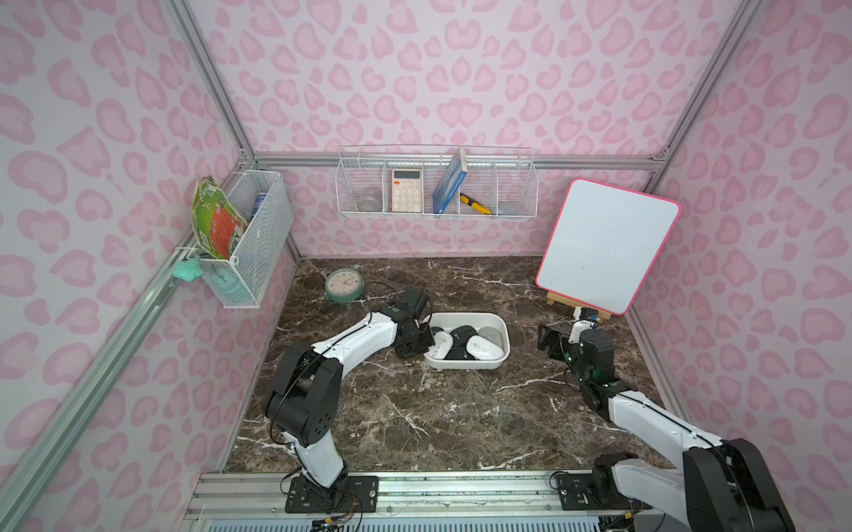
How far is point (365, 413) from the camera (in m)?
0.873
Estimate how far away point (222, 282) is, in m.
0.749
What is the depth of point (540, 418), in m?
0.858
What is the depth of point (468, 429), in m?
0.844
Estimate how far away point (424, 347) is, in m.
0.820
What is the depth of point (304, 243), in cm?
122.8
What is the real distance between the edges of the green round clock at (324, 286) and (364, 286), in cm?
13.4
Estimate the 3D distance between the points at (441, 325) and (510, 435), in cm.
36.1
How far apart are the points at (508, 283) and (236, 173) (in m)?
0.877
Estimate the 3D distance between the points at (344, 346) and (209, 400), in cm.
53.5
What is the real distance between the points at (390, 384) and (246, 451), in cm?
38.0
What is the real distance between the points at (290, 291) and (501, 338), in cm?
72.5
